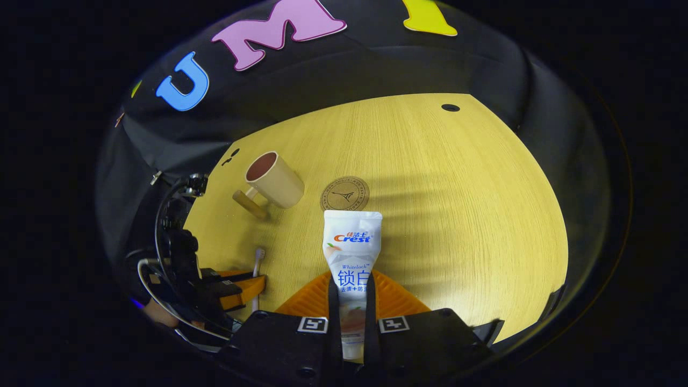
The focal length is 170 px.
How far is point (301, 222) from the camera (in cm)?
30.2
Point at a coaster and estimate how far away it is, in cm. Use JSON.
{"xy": [345, 194], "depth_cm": 30.5}
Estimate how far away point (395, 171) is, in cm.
29.9
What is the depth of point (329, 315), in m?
0.07
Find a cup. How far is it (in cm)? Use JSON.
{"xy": [273, 180], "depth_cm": 27.4}
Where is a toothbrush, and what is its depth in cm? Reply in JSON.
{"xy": [257, 263], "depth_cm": 26.9}
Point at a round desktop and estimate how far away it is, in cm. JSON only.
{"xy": [457, 215], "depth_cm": 21.5}
